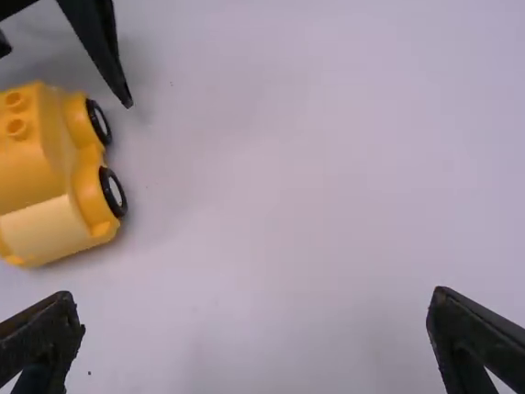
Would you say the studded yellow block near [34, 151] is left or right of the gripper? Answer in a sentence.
Relative to my fingers, the studded yellow block near [34, 151] is on my left.
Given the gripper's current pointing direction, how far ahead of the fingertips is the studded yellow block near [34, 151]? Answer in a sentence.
The remaining forward travel before the fingers are even with the studded yellow block near [34, 151] is 0.068 m.
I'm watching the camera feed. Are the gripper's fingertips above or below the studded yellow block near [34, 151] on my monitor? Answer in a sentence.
The gripper's fingertips appear below the studded yellow block near [34, 151] in the picture.
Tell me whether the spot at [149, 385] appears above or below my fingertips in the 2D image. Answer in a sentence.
The spot at [149, 385] appears below the fingertips in the 2D image.
